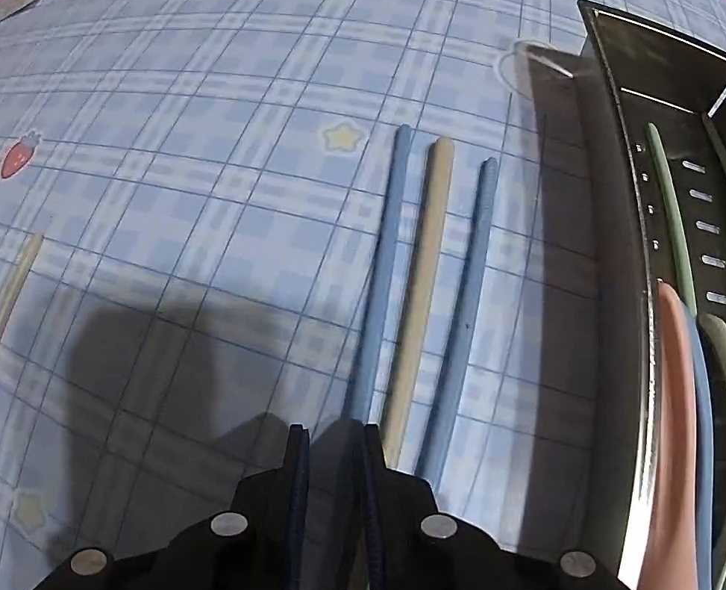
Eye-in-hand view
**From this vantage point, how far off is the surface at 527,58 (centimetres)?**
Close to 18.8 centimetres.

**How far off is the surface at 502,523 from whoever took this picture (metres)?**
I'd say 0.122 metres.

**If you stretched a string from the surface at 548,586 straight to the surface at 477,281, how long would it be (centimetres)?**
10.0 centimetres or so.

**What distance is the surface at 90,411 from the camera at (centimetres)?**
13.8 centimetres from the camera.

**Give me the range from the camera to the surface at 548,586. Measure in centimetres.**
6.4 centimetres.

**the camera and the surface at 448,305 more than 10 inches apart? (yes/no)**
No

